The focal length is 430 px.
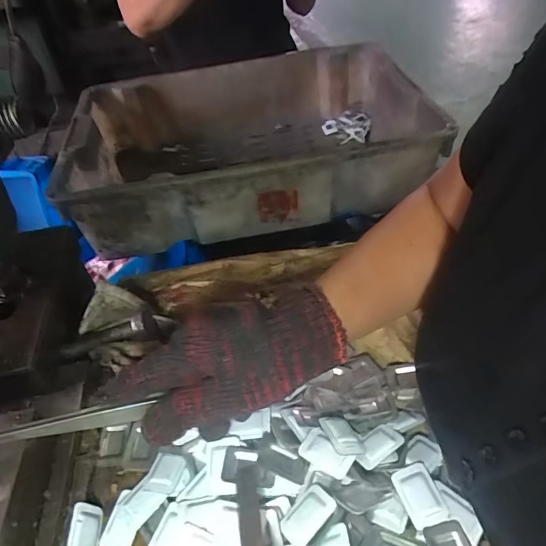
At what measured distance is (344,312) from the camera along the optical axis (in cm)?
32.8

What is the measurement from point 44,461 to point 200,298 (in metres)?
0.209

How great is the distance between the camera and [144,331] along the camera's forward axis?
40.6 cm

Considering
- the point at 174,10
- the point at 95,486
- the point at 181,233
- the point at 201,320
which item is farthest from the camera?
the point at 174,10

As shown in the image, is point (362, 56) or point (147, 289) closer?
point (147, 289)

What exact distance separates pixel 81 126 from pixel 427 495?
70.7cm

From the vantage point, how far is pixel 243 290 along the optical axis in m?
0.474

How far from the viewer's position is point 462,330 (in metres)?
0.261

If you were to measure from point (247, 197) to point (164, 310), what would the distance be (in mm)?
226

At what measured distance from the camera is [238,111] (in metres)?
0.886

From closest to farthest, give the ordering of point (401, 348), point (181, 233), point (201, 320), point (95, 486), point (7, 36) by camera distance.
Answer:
1. point (201, 320)
2. point (95, 486)
3. point (401, 348)
4. point (181, 233)
5. point (7, 36)

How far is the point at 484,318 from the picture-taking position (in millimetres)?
249

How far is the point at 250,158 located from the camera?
32.42 inches

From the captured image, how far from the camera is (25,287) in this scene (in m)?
0.418

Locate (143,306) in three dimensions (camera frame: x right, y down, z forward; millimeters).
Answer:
(-132, 34, 436)

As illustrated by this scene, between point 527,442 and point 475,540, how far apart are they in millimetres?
111

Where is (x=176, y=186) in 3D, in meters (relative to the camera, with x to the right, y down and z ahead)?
(-0.128, -0.115, 0.564)

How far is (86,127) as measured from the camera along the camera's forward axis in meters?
0.712

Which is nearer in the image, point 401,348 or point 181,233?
point 401,348

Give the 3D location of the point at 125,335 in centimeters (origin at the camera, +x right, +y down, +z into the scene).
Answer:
(-14.1, 5.9, 40.7)

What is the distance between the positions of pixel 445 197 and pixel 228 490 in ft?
0.958

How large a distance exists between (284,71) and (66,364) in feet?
2.314
